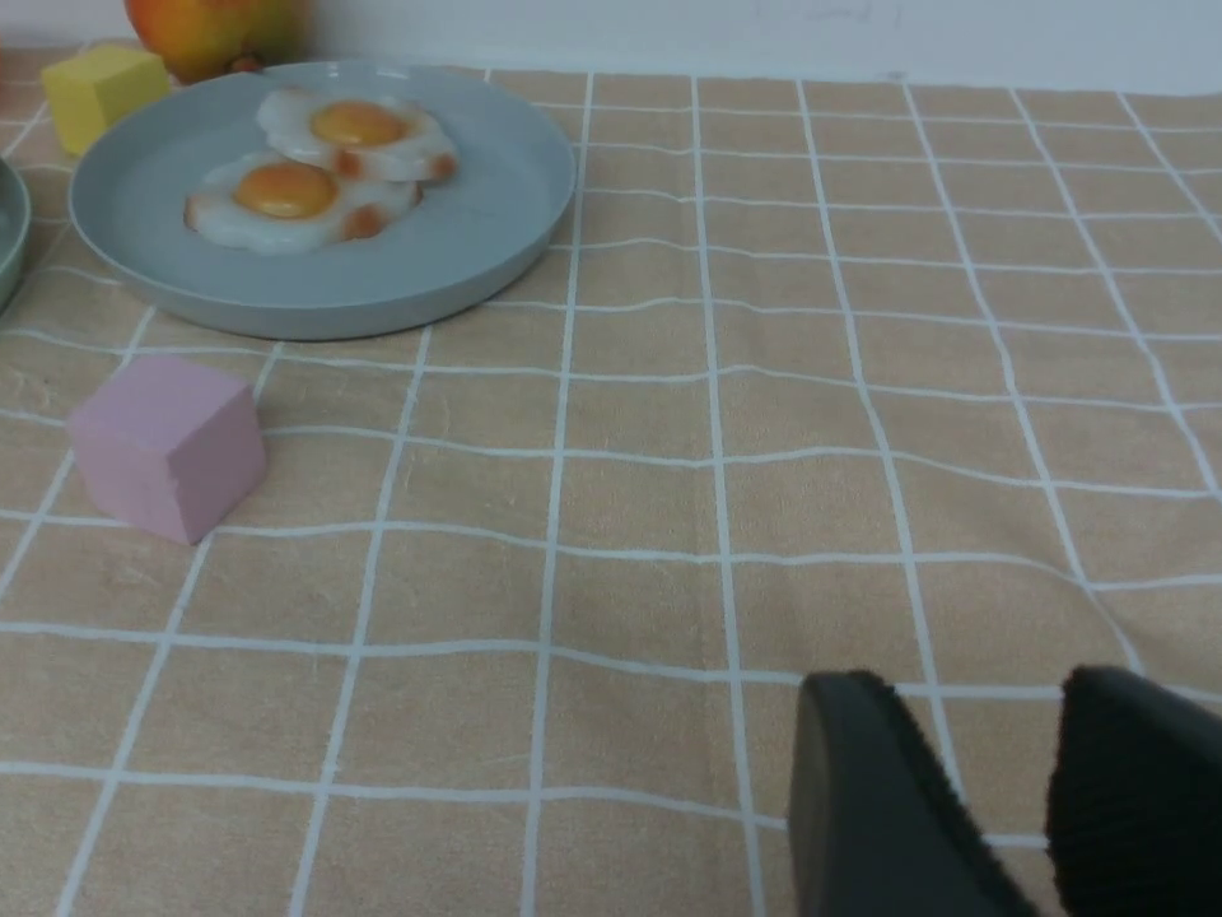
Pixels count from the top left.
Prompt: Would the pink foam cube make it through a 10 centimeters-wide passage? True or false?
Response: True.

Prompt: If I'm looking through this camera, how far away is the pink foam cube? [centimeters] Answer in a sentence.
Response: It's 29.6 centimeters away.

